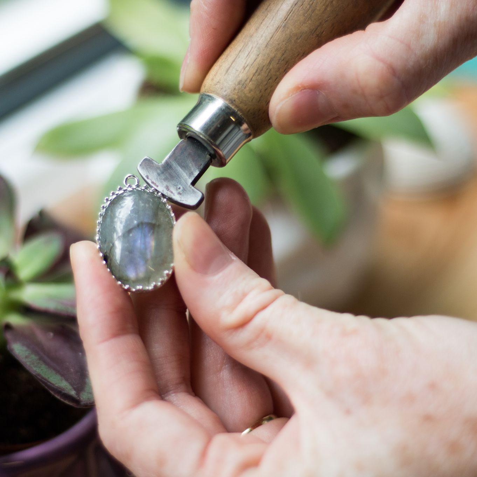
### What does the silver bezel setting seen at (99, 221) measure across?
Roughly 2.2 centimetres.

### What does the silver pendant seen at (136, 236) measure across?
Roughly 2.0 centimetres.

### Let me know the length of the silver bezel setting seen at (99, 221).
Probably 3.1 centimetres.

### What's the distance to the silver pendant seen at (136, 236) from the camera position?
It's roughly 21.4 centimetres from the lens.

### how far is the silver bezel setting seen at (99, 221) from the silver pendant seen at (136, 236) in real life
Somewhere around 1.3 centimetres.

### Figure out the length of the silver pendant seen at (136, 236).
Somewhere around 3.1 centimetres.

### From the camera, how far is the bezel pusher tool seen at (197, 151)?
Around 21.2 centimetres.

